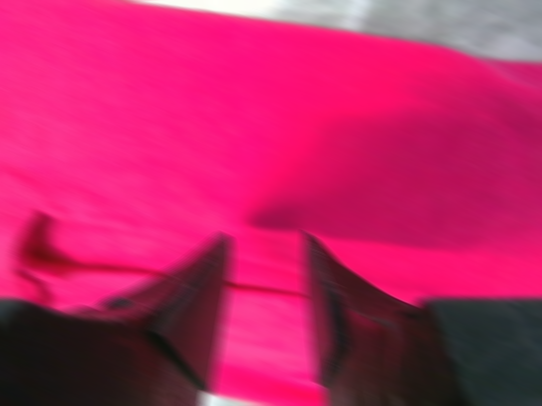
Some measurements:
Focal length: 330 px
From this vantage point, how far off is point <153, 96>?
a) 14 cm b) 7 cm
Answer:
a
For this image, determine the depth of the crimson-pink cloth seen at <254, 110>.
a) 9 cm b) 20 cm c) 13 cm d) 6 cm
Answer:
c
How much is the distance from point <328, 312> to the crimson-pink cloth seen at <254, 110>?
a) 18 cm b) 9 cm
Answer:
b
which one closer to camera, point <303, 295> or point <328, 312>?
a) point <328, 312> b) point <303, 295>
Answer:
a
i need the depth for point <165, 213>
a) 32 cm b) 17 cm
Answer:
b
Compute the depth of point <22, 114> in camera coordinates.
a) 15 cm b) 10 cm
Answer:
a
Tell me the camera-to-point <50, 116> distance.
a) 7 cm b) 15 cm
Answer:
b
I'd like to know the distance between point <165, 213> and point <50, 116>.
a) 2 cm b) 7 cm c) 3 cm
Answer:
b
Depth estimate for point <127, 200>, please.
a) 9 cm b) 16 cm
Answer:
b
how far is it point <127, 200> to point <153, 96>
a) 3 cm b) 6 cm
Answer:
b
